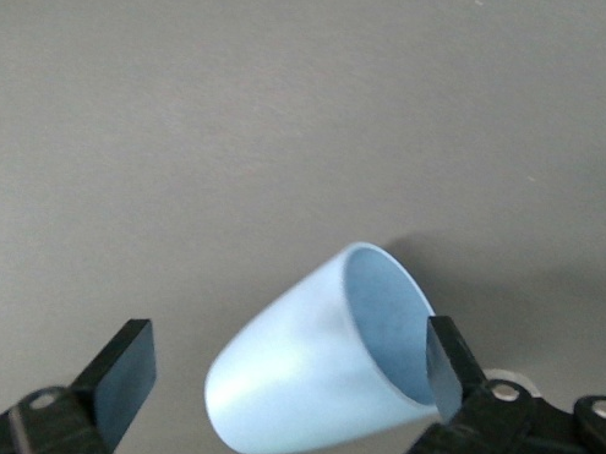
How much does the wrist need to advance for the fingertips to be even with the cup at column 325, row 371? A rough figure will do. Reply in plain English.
The forward offset of the cup at column 325, row 371 from the gripper's fingertips along the tool axis is 2 centimeters.

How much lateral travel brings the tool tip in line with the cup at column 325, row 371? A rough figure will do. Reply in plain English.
In the left-right direction, the cup at column 325, row 371 is displaced from the claw by 1 centimeter to the right.

